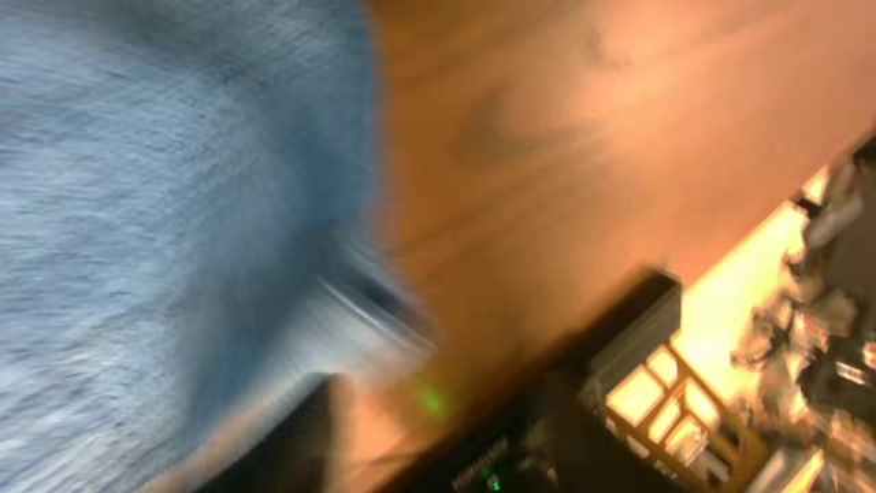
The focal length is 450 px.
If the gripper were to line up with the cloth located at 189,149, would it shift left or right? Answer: left
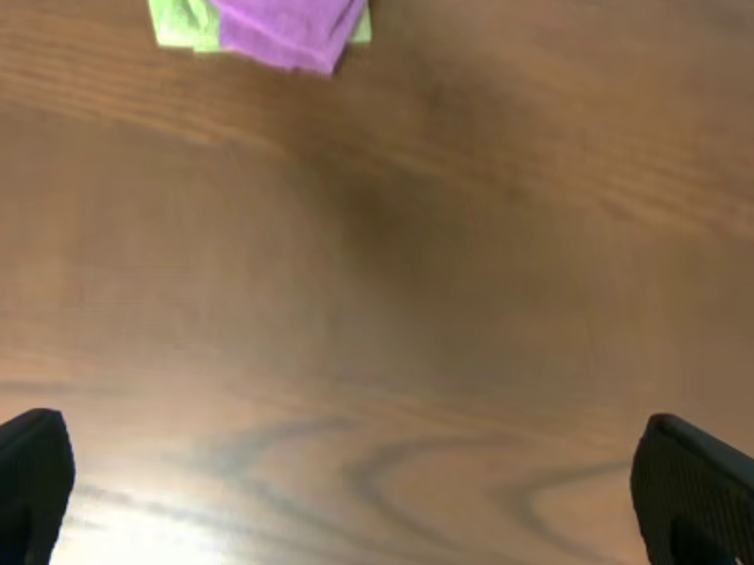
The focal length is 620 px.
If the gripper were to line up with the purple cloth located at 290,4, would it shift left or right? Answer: left
